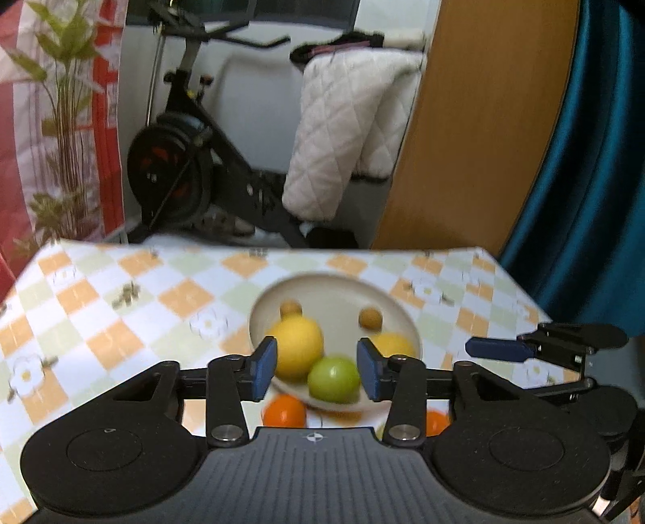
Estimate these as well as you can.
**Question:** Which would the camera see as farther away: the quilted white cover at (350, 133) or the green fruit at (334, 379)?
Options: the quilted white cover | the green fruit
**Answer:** the quilted white cover

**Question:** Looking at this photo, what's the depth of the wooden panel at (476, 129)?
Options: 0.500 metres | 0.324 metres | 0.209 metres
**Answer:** 0.500 metres

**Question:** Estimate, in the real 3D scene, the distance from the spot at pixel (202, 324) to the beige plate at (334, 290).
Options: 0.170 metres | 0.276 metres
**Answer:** 0.170 metres

